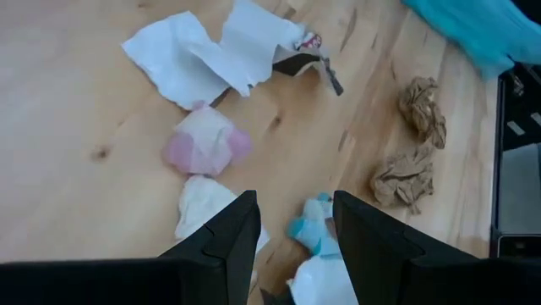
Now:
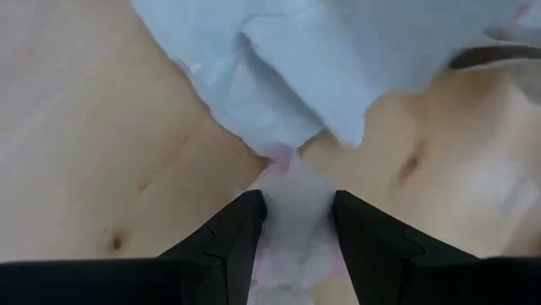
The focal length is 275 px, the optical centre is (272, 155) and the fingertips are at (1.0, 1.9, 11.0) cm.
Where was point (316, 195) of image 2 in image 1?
[221, 127]
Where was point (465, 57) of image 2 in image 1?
[289, 64]
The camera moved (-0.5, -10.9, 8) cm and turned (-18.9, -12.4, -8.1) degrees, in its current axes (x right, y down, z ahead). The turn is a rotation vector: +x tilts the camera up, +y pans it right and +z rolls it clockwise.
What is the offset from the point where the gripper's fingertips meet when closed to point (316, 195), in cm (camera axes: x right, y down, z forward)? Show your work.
In image 1: (221, 127)
Lens distortion: small
Without the rotation = (221, 127) rotated by (18.9, 12.4, 8.1) degrees = (291, 26)
Shift in y = 26 - 195 = -169 px
Pixels from centre = 26 - 155 = -129 px
Depth = (focal length * move down - pixels from centre * move ahead) / shift = (275 * (-10.9) - (-129) * 8) / (-169) = (-2997.5 - (-1032)) / (-169) = -1965.5 / (-169) = 11.6 cm
Right of the camera = (x - centre x) * depth / focal length = (316 - 272) * 11.6 / 275 = 1.9 cm
Down from the camera = (y - centre y) * depth / focal length = (195 - 155) * 11.6 / 275 = 1.7 cm
From the fingertips = (right, down, depth) - fingertips = (1.9, 1.7, 11.6) - (1.0, 1.9, 11.0) = (0.9, -0.2, 0.6) cm
Would closing now pinch that exact spot? maybe
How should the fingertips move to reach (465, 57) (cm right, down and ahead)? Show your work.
In image 1: (289, 64)
Lens distortion: small
Without the rotation = (289, 64) rotated by (18.9, 12.4, 8.1) degrees = (384, -53)
Shift in y = -53 - 57 = -110 px
Pixels from centre = -53 - 155 = -208 px
Depth = (focal length * move down - pixels from centre * move ahead) / shift = (275 * (-10.9) - (-208) * 8) / (-110) = (-2997.5 - (-1664)) / (-110) = -1333.5 / (-110) = 12.1 cm
Right of the camera = (x - centre x) * depth / focal length = (465 - 272) * 12.1 / 275 = 8.5 cm
Down from the camera = (y - centre y) * depth / focal length = (57 - 155) * 12.1 / 275 = -4.3 cm
From the fingertips = (right, down, depth) - fingertips = (8.5, -4.3, 12.1) - (1.0, 1.9, 11.0) = (7.5, -6.2, 1.1) cm
Would closing now pinch that exact spot? no
